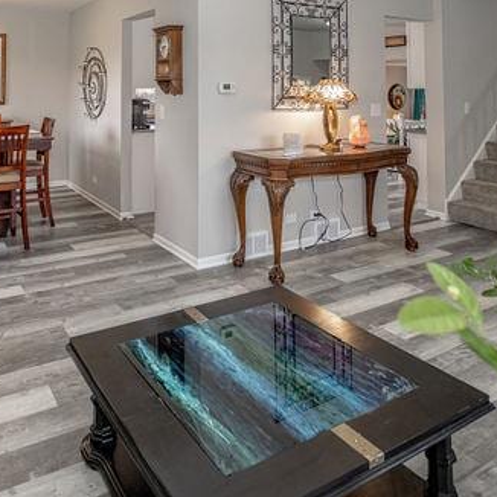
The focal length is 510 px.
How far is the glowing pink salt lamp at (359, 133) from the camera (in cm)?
434.4
